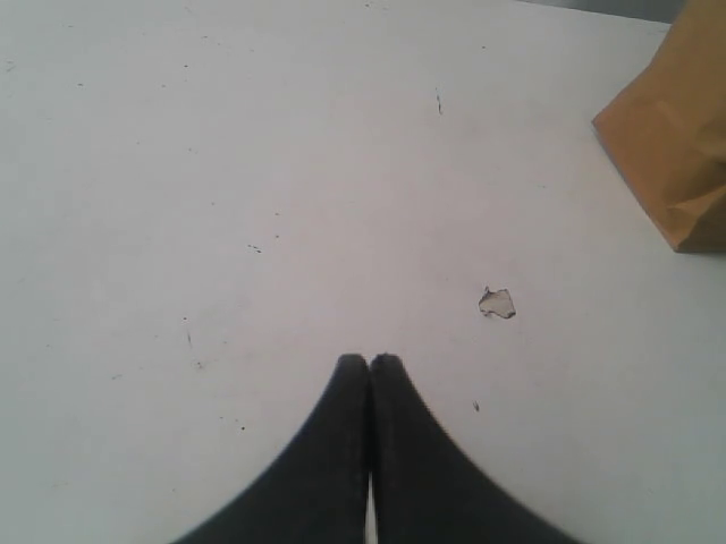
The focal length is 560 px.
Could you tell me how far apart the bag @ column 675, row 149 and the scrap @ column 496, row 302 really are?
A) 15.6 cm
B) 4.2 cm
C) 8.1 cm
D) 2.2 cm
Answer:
A
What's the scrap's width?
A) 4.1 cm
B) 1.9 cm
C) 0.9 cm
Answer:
B
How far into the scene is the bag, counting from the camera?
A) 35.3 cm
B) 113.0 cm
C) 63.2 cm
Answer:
A
